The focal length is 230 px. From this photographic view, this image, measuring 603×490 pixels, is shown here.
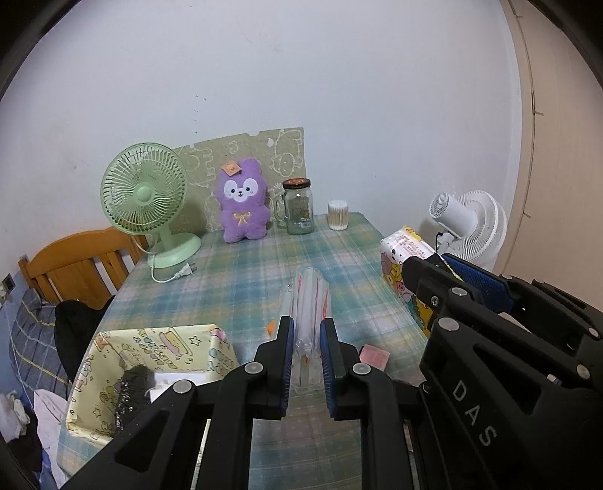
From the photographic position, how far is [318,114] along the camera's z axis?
1.823 ft

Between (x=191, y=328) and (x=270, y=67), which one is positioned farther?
(x=270, y=67)

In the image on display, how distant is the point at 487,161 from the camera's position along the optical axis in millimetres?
696

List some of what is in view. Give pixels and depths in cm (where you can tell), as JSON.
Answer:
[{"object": "green fan", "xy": [145, 196], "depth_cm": 39.4}, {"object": "cotton swab tub", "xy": [337, 214], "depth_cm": 60.2}, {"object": "plaid table", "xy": [245, 271], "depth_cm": 48.9}, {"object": "purple plush", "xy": [242, 205], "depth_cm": 56.6}, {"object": "glass jar", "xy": [298, 207]}, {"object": "pink packet", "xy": [372, 356], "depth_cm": 28.6}]

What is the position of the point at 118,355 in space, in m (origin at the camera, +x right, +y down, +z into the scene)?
(-0.266, 0.131, 0.233)

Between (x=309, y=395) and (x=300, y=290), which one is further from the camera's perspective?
(x=309, y=395)

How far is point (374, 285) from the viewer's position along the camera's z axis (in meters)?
0.420

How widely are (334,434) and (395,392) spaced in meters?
0.212

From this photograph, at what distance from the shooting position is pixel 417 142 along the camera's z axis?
2.083ft

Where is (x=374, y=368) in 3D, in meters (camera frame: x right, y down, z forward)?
(0.025, 0.038, 0.076)

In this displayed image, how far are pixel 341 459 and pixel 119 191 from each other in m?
0.599

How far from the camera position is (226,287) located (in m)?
0.447

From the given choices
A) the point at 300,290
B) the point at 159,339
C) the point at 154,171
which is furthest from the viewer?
the point at 154,171

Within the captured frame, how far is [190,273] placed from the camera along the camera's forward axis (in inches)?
19.52

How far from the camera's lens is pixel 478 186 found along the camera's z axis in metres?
0.755

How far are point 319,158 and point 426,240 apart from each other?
1.798 ft

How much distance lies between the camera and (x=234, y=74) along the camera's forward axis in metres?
0.450

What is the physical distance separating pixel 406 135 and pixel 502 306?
0.728 metres
